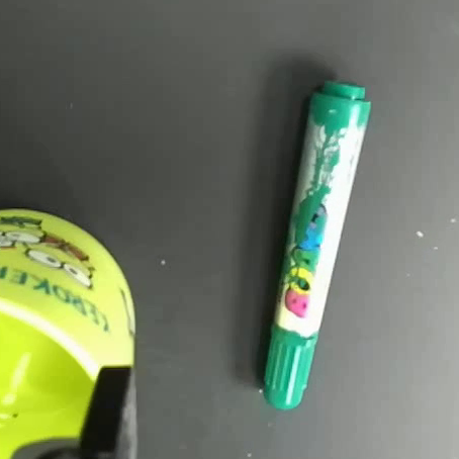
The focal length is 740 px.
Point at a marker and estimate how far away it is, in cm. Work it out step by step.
Pixel: (315, 232)
Endpoints: (276, 407), (344, 81)
Size in the image = sqrt((344 - 276)^2 + (407 - 81)^2) = 333 px
True size ≈ 11.9 cm
Depth = focal length * true size / size in the image = 740 * 11.9 / 333 = 26.4 cm
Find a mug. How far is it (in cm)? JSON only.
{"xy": [4, 269], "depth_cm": 19.6}
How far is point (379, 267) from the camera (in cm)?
27.9
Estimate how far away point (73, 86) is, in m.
0.252
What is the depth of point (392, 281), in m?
0.281
